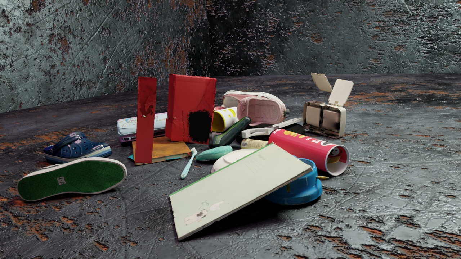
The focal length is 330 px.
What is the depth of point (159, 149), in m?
1.02
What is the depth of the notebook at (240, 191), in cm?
63.0
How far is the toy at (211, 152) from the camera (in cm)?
90.5
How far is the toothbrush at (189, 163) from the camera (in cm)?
86.8
